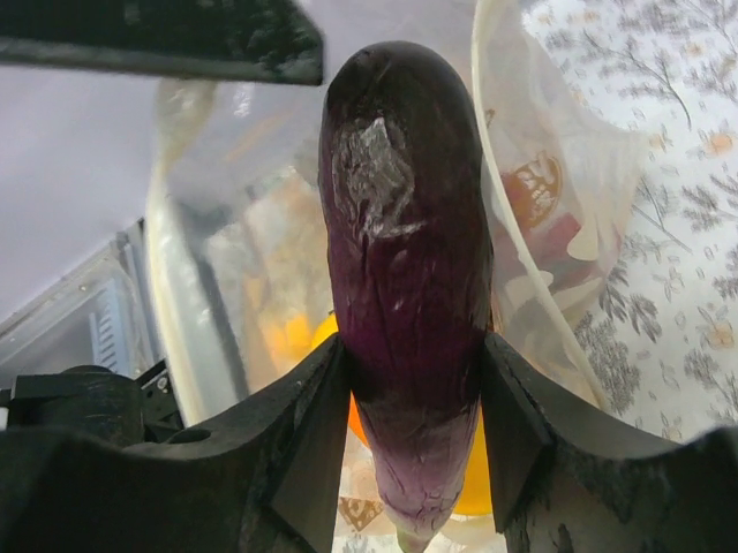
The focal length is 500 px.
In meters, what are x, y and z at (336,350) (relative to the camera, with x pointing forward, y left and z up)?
(0.129, 0.008, -0.019)

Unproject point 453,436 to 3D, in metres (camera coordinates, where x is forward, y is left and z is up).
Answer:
(0.139, -0.024, -0.045)

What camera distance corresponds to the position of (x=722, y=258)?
0.960ft

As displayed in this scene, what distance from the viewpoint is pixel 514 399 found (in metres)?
0.10

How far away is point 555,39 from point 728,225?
231 millimetres

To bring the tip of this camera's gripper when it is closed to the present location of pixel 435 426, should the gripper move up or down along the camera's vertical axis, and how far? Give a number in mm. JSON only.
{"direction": "down", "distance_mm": 21}

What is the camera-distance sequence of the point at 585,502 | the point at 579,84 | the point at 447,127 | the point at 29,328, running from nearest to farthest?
1. the point at 585,502
2. the point at 447,127
3. the point at 579,84
4. the point at 29,328

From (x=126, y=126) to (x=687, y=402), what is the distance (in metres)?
0.53

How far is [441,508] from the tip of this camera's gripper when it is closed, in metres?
0.06

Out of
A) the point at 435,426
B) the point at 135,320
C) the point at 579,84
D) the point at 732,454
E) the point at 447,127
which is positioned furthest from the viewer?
the point at 135,320

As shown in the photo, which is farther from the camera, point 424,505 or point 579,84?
point 579,84

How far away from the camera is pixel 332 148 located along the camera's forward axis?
0.11 meters

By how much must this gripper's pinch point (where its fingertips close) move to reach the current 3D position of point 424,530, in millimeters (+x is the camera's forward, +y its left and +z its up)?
(15, -5, -65)

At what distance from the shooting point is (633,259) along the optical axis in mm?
318

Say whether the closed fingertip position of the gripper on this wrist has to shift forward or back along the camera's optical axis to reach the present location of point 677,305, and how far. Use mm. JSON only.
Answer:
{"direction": "forward", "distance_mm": 145}

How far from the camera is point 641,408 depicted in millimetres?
279

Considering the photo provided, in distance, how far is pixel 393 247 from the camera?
4.40 inches

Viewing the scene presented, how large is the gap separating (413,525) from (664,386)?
0.655ft

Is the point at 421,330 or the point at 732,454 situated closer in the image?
the point at 732,454

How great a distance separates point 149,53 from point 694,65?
40.5 centimetres

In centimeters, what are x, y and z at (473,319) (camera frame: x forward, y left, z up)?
(12.4, -2.7, -1.1)

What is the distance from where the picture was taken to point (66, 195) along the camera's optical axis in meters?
0.53

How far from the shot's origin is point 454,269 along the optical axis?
116 mm

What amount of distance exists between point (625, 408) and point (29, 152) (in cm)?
54.4

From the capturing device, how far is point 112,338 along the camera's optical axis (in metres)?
0.52

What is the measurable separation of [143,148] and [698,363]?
1.708ft
